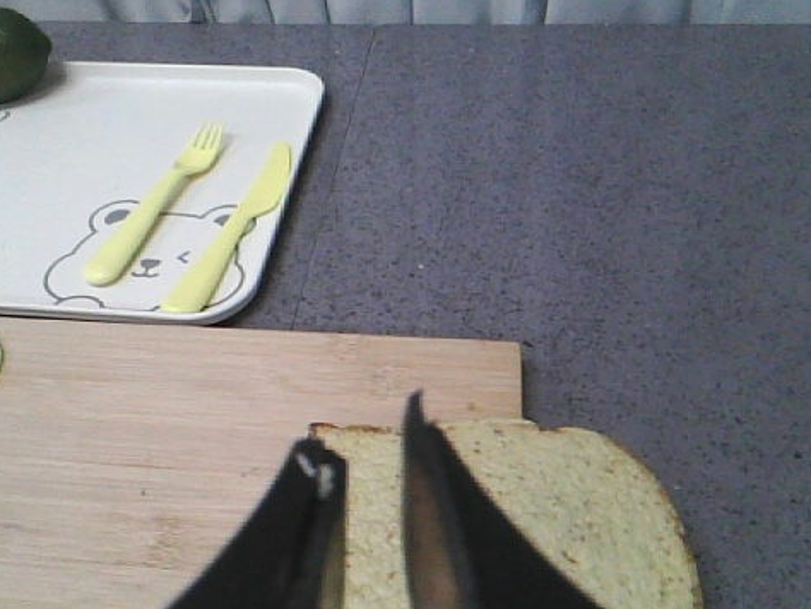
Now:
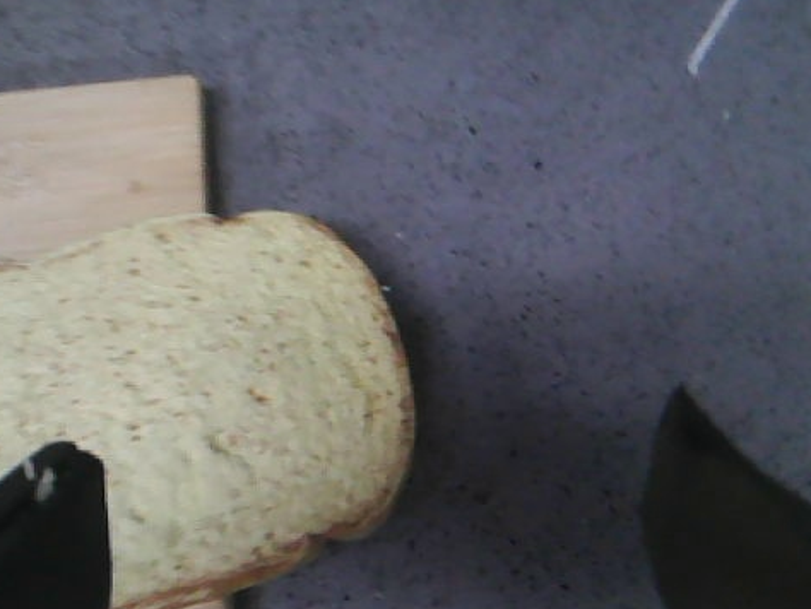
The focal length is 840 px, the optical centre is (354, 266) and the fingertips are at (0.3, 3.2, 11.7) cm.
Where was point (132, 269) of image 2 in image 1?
[476, 449]
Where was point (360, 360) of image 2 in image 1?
[655, 549]
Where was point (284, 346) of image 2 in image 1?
[592, 526]
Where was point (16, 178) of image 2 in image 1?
[387, 388]
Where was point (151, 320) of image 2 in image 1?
[488, 486]
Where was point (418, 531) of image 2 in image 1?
out of view
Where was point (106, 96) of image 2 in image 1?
[454, 347]
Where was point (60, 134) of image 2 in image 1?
[421, 364]
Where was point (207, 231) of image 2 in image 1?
[533, 434]
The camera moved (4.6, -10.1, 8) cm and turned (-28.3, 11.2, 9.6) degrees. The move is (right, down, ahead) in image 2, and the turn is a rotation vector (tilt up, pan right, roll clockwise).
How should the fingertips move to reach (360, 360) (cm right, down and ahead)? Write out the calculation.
Same point in image 1: (655, 549)
Lens distortion: small
Corrected for the turn = (655, 549) rotated by (28.3, -11.2, -9.6) degrees = (478, 83)
Shift in y = 83 - 360 = -277 px
Pixels from centre = 83 - 266 = -183 px
Depth = (focal length * move down - pixels from centre * move ahead) / shift = (840 * (-10.1) - (-183) * 8) / (-277) = (-8484 - (-1464)) / (-277) = -7020 / (-277) = 25.3 cm
Right of the camera = (x - centre x) * depth / focal length = (360 - 354) * 25.3 / 840 = 0.2 cm
Down from the camera = (y - centre y) * depth / focal length = (360 - 266) * 25.3 / 840 = 2.8 cm
From the fingertips = (right, down, depth) - fingertips = (0.2, 2.8, 25.3) - (0.3, 3.2, 11.7) = (-0.1, -0.4, 13.6) cm
Between the fingers? no
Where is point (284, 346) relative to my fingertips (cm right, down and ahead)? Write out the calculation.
Same point in image 1: (592, 526)
Lens distortion: small
Corrected for the turn = (592, 526) rotated by (28.3, -11.2, -9.6) degrees = (420, 73)
Shift in y = 73 - 346 = -273 px
Pixels from centre = 73 - 266 = -193 px
Depth = (focal length * move down - pixels from centre * move ahead) / shift = (840 * (-10.1) - (-193) * 8) / (-273) = (-8484 - (-1544)) / (-273) = -6940 / (-273) = 25.4 cm
Right of the camera = (x - centre x) * depth / focal length = (284 - 354) * 25.4 / 840 = -2.1 cm
Down from the camera = (y - centre y) * depth / focal length = (346 - 266) * 25.4 / 840 = 2.4 cm
From the fingertips = (right, down, depth) - fingertips = (-2.1, 2.4, 25.4) - (0.3, 3.2, 11.7) = (-2.4, -0.8, 13.7) cm
Between the fingers? no
